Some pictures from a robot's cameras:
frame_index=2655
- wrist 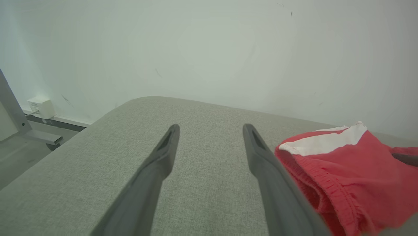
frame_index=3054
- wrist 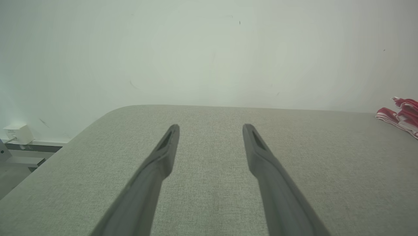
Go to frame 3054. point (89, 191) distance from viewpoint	22 centimetres
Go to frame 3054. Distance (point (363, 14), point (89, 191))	88 centimetres
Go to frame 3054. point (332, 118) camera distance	44 centimetres
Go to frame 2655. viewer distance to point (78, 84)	63 centimetres
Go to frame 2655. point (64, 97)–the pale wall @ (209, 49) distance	68 centimetres
